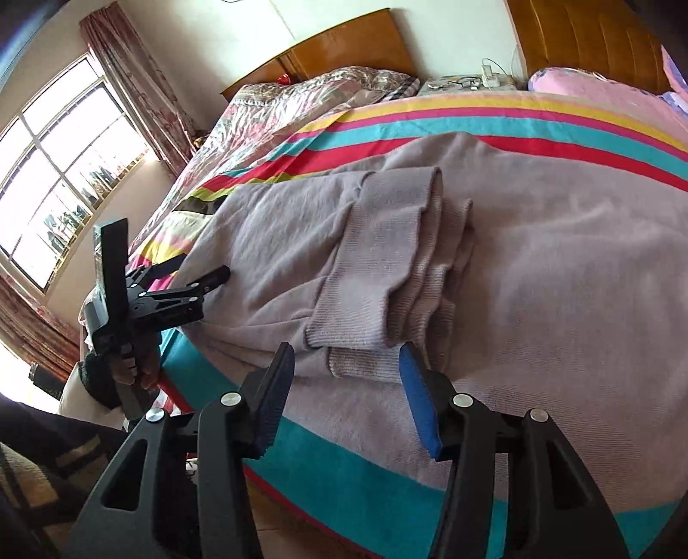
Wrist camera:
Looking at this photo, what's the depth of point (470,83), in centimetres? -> Roughly 86.6 centimetres from the viewpoint.
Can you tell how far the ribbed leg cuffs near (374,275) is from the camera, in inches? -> 6.1 inches or so.
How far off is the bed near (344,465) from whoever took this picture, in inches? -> Roughly 5.1 inches from the viewpoint.
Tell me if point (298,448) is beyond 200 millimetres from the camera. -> no
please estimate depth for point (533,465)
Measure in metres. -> It's roughly 0.045 metres from the lens.
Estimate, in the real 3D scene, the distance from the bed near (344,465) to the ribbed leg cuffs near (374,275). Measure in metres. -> I get 0.115 metres.
